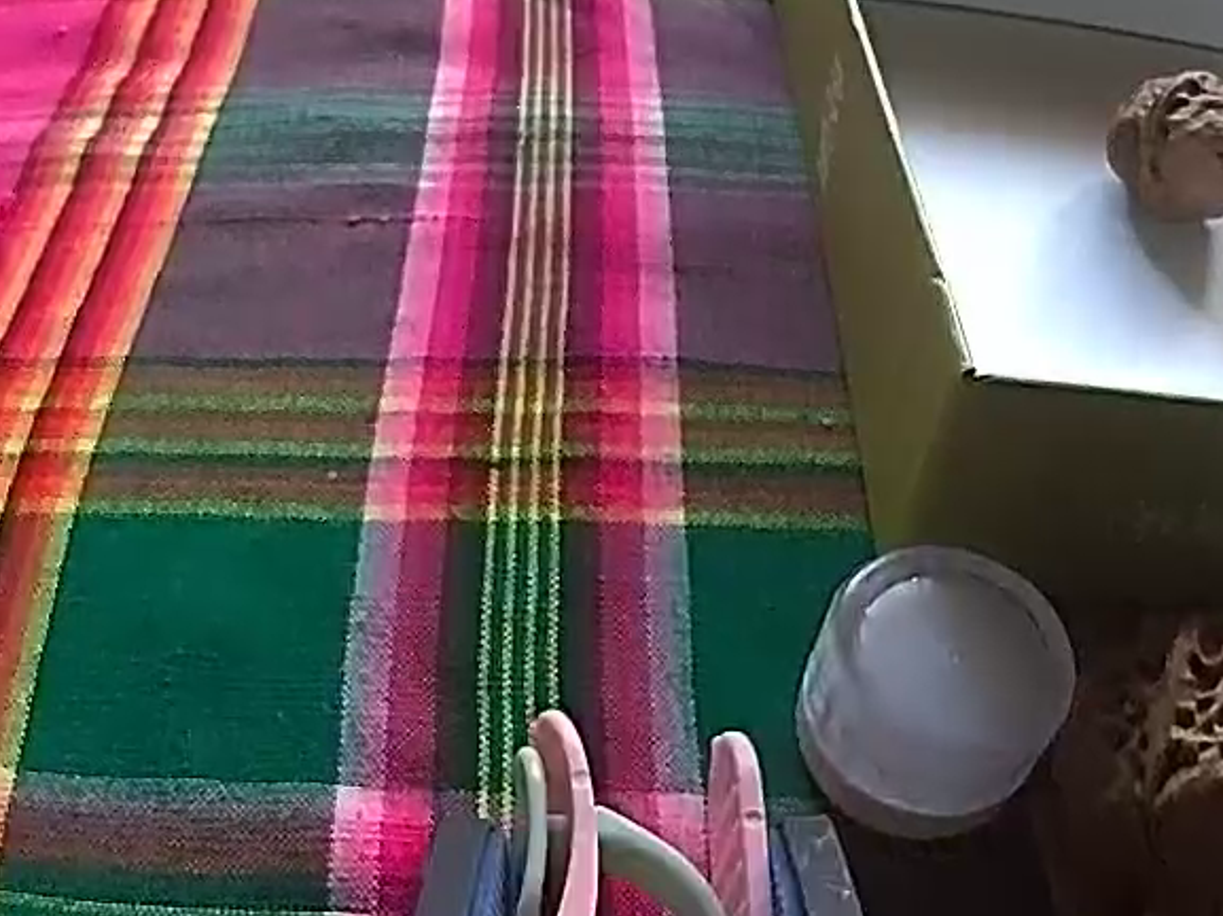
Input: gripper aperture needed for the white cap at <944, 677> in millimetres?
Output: 26 millimetres
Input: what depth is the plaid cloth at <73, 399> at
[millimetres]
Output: 164 millimetres
